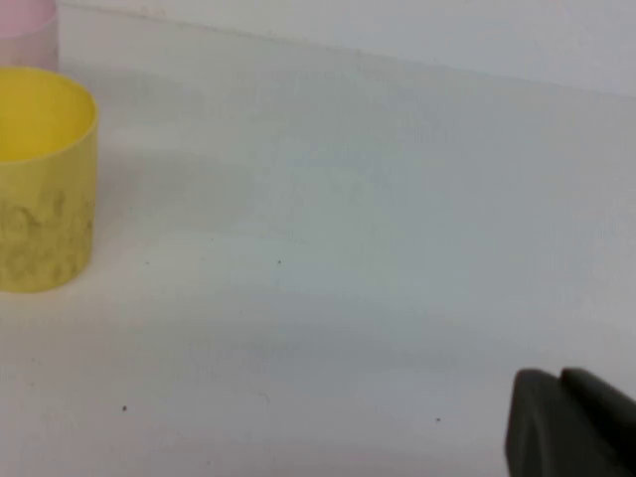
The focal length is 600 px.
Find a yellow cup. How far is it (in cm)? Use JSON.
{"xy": [43, 179], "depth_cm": 24.2}
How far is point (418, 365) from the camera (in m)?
0.30
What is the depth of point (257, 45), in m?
0.54
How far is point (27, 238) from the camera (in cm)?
26.1
